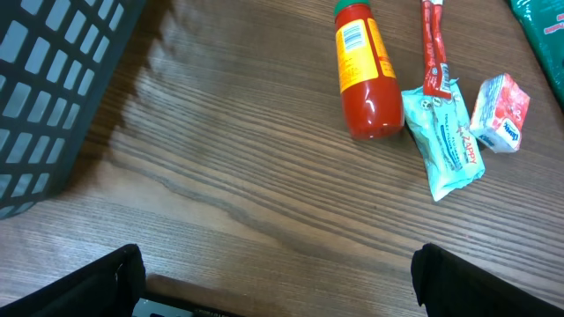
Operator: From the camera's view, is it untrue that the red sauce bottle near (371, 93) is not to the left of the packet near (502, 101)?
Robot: yes
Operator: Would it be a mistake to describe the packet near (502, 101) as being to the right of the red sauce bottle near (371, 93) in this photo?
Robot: no
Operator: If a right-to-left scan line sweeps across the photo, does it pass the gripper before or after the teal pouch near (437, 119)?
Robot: after
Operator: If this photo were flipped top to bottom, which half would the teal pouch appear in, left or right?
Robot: right
